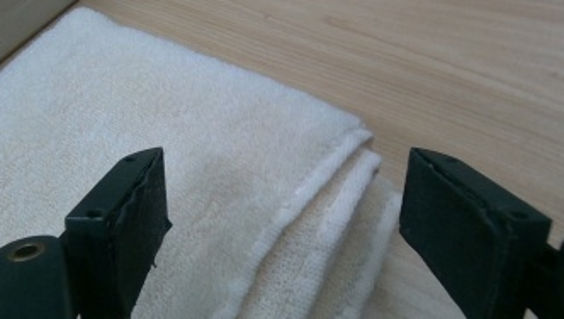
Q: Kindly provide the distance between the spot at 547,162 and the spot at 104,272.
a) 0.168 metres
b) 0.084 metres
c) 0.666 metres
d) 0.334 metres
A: a)
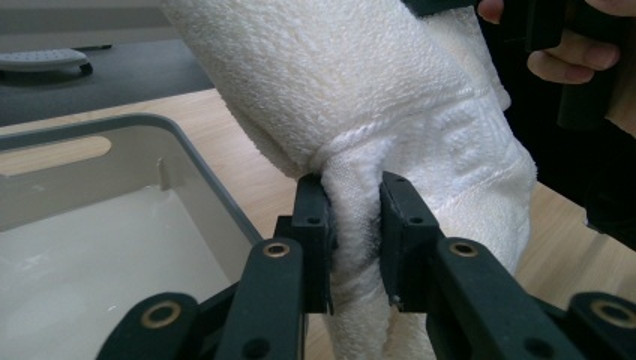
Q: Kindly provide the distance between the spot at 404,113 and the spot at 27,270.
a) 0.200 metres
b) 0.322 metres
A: b)
